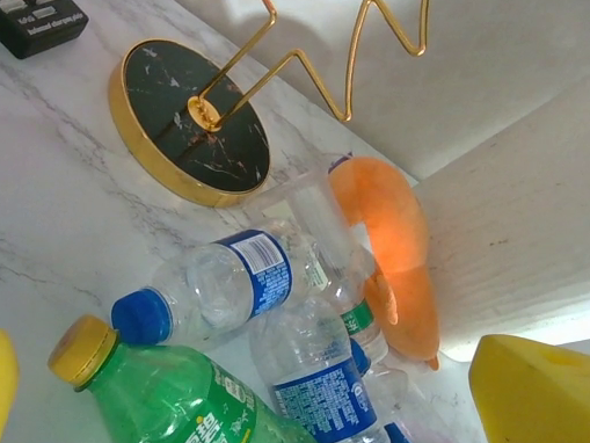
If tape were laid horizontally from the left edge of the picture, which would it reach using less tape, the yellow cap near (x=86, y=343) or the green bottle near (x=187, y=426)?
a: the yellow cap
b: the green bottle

a

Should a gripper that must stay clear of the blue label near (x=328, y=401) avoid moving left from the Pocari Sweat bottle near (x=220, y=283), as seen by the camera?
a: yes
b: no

b

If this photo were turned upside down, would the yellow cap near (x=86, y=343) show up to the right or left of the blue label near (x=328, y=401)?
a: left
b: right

b

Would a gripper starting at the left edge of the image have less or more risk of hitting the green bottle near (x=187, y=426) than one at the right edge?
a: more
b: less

a

